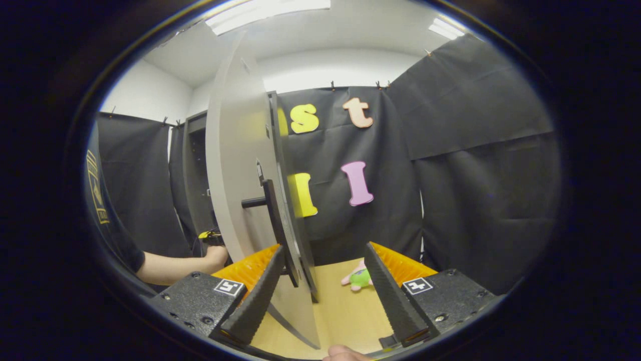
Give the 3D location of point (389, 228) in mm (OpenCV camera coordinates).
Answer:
(423, 316, 919)

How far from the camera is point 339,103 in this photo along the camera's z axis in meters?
1.01

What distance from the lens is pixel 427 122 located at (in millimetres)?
723

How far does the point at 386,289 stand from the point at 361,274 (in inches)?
23.22

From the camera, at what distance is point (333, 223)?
3.048 ft

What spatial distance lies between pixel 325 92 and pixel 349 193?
0.85 m

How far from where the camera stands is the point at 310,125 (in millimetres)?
987

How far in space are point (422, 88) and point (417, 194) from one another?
775 mm

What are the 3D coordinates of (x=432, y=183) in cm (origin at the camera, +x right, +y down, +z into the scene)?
(64.8, -0.9, 79.3)

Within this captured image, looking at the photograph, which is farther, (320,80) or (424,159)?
(320,80)

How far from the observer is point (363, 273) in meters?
0.55

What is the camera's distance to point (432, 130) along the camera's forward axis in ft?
2.32

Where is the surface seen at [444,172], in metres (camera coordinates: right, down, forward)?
(0.658, -0.076, 0.683)

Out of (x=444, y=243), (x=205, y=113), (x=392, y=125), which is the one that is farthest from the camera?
(x=392, y=125)

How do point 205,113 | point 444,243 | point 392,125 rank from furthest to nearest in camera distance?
point 392,125
point 444,243
point 205,113

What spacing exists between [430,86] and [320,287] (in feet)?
4.30

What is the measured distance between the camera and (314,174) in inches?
38.02

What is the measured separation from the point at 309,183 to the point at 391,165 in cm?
53.6

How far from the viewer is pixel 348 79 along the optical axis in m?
1.03

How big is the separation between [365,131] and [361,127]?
35mm

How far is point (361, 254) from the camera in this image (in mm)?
907

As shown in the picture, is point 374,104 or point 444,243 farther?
point 374,104

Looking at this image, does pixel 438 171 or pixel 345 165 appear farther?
pixel 345 165
